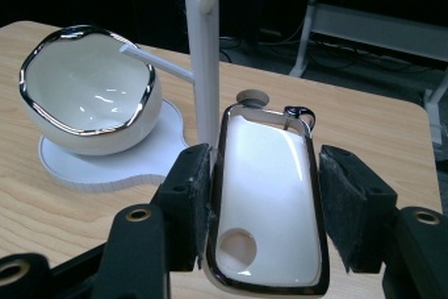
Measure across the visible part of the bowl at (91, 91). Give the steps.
Real size ≈ 13.1 cm
Opposite edges: (45, 38), (134, 144)
Size in the image = √((134 − 45)² + (144 − 38)²) = 138 px
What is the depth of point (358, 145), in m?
0.365
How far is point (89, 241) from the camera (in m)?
0.265
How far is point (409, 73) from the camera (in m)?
1.738
